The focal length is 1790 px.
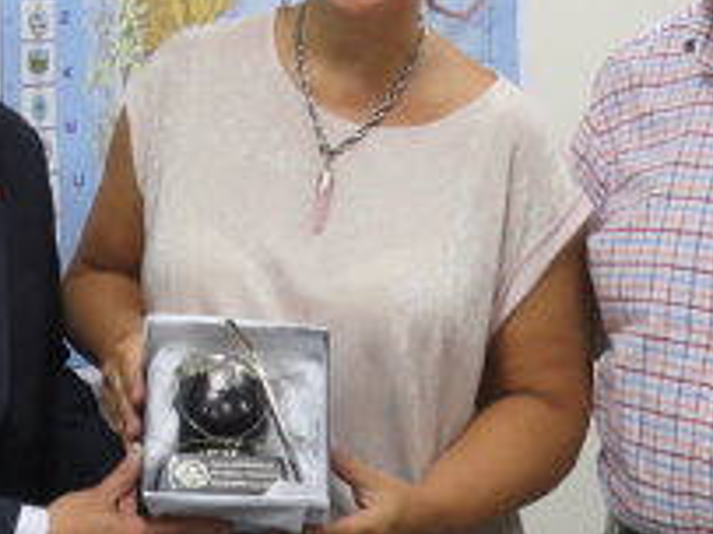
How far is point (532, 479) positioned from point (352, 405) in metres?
0.18

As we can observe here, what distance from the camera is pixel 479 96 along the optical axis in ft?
5.89

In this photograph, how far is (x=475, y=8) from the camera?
250 centimetres

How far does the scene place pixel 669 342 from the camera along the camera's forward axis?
184cm

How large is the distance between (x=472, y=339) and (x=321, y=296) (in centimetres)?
16

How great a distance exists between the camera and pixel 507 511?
1.76 meters

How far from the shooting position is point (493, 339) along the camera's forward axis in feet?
5.93

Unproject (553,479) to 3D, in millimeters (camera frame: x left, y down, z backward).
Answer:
(-185, 204, -1799)

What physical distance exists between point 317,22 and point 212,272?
0.30 m

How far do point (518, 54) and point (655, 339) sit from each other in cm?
80

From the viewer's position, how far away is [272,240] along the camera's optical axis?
1.72 meters

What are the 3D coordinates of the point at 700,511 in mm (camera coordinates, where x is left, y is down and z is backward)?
(-329, 235, -1829)

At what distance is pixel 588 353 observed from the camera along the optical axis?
6.31 feet

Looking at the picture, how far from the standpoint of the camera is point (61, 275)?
1.87 meters

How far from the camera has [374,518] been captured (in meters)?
1.62

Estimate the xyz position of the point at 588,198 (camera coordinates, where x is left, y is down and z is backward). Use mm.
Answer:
(-242, -75, -1963)
